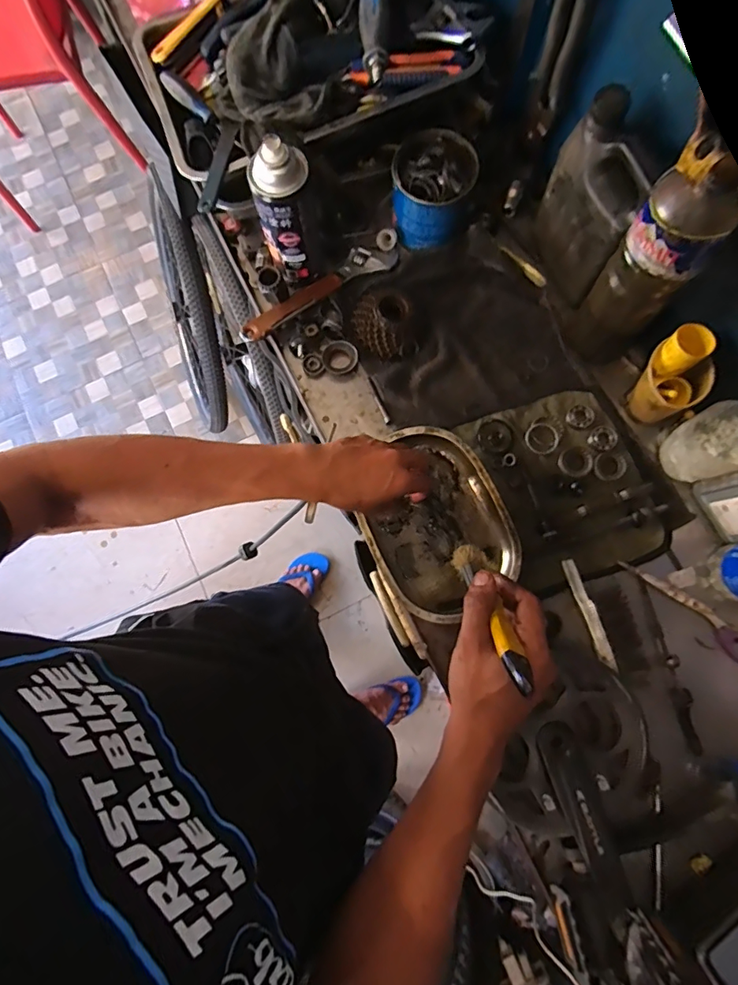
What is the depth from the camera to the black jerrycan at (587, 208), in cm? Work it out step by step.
Edges: (615, 84), (571, 306)
Real size parallel to the image plane: about 25.4 cm
Size in pixels = sqrt((615 - 571)^2 + (306 - 84)^2) = 226 px
Focal length: about 480 px
Distance = focal length * real size / size in pixels = 480 * 25.4 / 226 = 53.9 cm
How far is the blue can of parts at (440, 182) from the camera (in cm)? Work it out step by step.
Edges: (433, 128), (433, 249)
Real size parallel to the image plane: about 15.2 cm
Size in pixels = 249 - 128 = 121 px
Distance = focal length * real size / size in pixels = 480 * 15.2 / 121 = 60.3 cm
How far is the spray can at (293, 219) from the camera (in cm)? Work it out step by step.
Edges: (268, 135), (306, 283)
Real size parallel to the image plane: about 17.6 cm
Size in pixels = sqrt((306 - 268)^2 + (283 - 135)^2) = 153 px
Distance = focal length * real size / size in pixels = 480 * 17.6 / 153 = 55.2 cm
